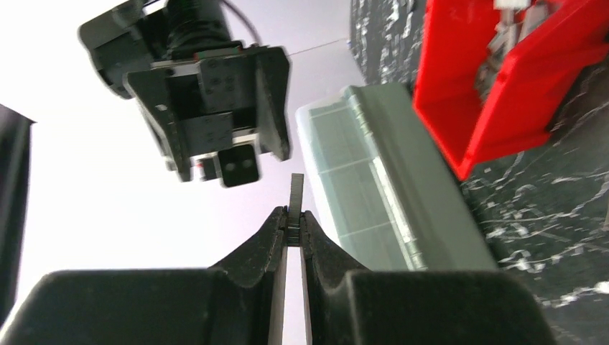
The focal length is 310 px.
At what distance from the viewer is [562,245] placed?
0.307 metres

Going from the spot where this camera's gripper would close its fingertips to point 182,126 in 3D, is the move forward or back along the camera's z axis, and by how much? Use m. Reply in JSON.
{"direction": "forward", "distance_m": 0.057}

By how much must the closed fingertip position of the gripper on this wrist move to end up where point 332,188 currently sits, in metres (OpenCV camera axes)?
(0.057, 0.003, 0.347)

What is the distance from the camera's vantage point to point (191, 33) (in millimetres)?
250

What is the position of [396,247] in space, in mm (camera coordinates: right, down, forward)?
(138, 102, 437)

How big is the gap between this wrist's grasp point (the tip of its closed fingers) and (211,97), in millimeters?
110

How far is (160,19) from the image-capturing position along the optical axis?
0.888 ft

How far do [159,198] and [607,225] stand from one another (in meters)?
0.803

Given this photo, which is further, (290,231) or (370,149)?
(370,149)

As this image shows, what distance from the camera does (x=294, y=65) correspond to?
904 mm

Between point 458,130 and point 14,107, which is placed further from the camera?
point 14,107

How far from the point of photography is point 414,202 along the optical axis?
46.1 cm

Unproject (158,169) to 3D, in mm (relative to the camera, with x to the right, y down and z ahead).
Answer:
(-369, -16, 813)

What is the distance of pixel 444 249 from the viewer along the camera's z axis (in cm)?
43.0

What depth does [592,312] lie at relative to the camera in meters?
0.294

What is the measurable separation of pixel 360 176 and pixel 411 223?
10.6 cm

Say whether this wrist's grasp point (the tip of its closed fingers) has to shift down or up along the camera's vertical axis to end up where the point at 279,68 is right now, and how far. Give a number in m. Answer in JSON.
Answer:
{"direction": "up", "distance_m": 0.089}

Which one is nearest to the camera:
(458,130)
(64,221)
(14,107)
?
(458,130)

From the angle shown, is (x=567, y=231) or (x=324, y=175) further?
(x=324, y=175)

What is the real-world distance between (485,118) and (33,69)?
0.985 meters

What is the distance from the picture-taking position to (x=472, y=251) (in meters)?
0.431

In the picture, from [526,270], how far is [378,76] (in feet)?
1.637

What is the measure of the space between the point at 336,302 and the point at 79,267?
0.901 meters

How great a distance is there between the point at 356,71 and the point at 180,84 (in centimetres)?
74.1

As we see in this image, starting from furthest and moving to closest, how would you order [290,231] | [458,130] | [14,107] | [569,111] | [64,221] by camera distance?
[14,107] > [64,221] > [458,130] > [569,111] > [290,231]

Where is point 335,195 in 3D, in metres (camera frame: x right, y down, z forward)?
(0.058, 0.031, 0.491)

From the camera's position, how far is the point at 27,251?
0.771m
